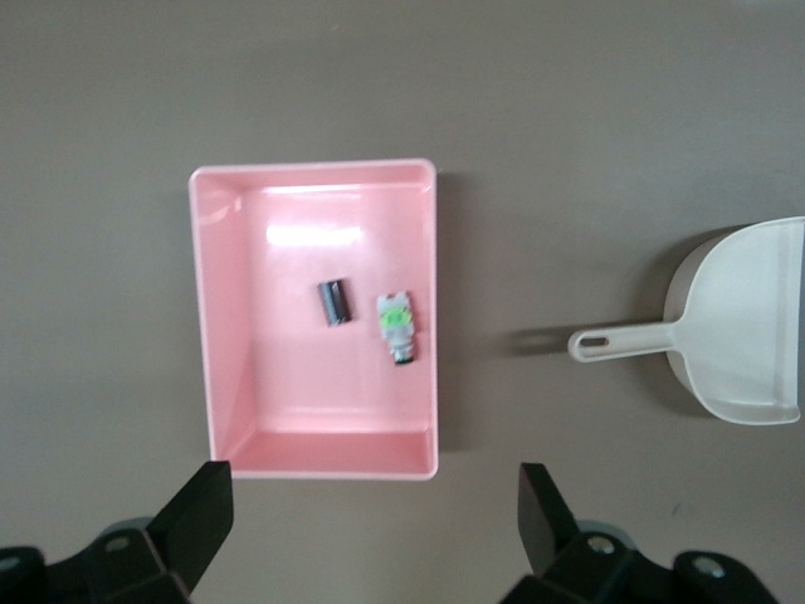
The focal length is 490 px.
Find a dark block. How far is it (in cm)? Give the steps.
Position in the image: (332, 303)
Edge pixels: (329, 281), (340, 323)
Apparent size = √((340 − 329)² + (323 − 281)²) = 43 px
Physical size ≈ 5.2 cm
Depth = focal length × physical size / apparent size = 490 × 5.2 / 43 = 59.3 cm
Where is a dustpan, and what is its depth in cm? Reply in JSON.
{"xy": [742, 327], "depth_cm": 56.3}
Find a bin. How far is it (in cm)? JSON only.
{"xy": [220, 378], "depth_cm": 52.5}
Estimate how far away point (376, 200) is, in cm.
57.0
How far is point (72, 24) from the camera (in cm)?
56.6
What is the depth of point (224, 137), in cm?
57.2
